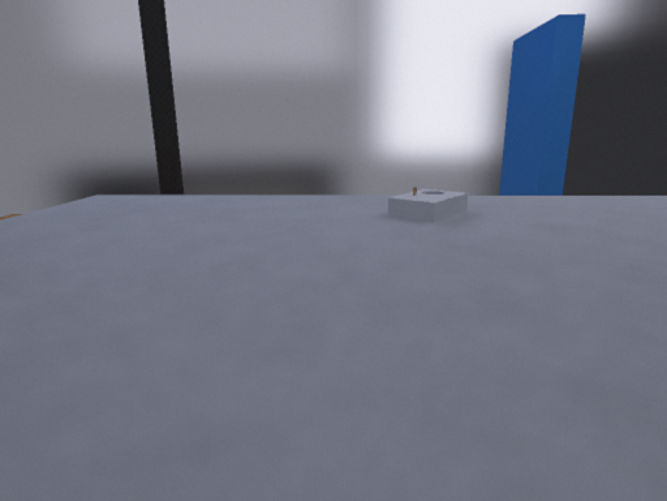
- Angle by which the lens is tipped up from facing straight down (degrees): 74
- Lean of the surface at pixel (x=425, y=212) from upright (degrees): 0
